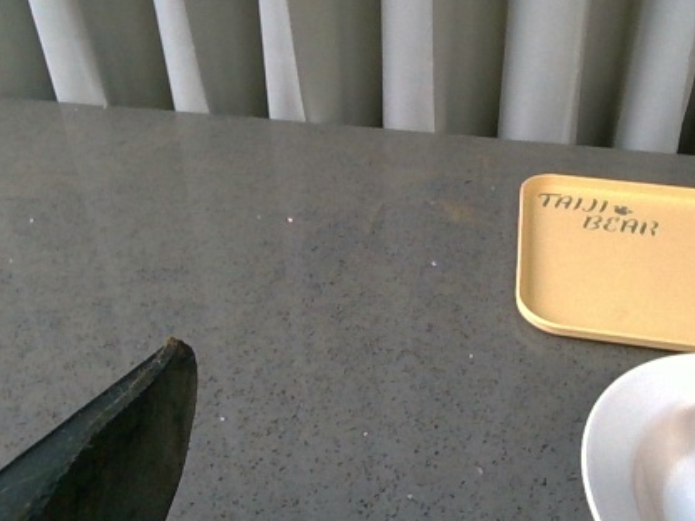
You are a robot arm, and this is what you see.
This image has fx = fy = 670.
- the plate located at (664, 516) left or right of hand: right
